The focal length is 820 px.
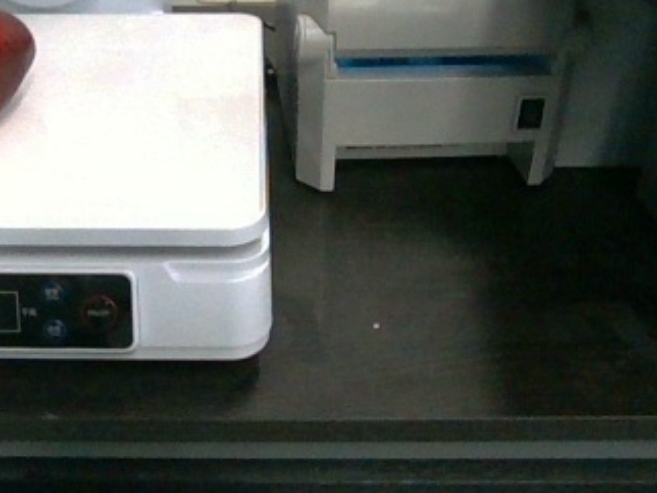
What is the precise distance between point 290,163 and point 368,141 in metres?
0.06

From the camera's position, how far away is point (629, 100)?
54.3cm

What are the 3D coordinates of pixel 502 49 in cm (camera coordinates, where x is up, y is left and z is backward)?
(11.9, -10.3, -49.9)

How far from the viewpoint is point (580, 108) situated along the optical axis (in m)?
0.55

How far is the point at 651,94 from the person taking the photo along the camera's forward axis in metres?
0.53

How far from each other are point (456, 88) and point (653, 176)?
5.31 inches

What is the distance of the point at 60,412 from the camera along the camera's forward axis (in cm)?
36.6

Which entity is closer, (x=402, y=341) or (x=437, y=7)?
(x=402, y=341)

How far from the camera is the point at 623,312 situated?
46.1cm

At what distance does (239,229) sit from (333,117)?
17.6 cm

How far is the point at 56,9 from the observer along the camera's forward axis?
64.5 cm

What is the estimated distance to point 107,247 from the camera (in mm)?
367

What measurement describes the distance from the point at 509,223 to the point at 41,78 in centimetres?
30.2

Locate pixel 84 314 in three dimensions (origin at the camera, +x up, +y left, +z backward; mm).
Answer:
(-32, 113, -375)

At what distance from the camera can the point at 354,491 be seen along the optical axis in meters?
0.41

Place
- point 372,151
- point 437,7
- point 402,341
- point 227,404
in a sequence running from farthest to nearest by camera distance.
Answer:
point 372,151
point 437,7
point 402,341
point 227,404

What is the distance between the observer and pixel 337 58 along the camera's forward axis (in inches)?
20.66

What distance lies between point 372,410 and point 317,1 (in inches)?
10.34

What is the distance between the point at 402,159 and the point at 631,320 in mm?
189

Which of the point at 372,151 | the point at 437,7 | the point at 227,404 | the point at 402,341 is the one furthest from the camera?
the point at 372,151

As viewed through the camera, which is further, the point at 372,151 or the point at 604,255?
the point at 372,151

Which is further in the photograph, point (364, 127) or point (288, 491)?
point (364, 127)

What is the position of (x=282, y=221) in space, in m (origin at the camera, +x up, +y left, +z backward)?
(0.016, 0.029, -0.507)
